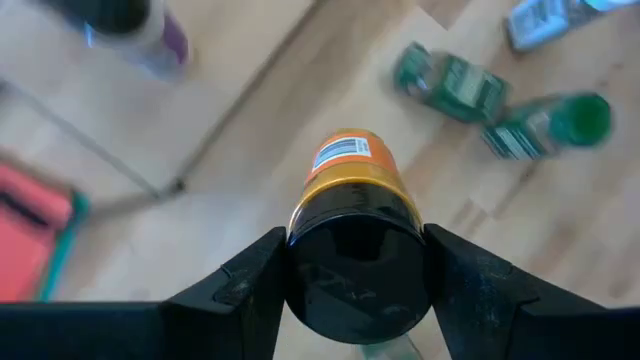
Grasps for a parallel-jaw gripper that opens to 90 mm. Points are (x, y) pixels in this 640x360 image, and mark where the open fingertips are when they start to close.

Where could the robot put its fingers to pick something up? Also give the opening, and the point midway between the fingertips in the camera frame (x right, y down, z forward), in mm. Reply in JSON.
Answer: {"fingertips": [[439, 130], [446, 47]], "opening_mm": 84, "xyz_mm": [124, -96, 330]}

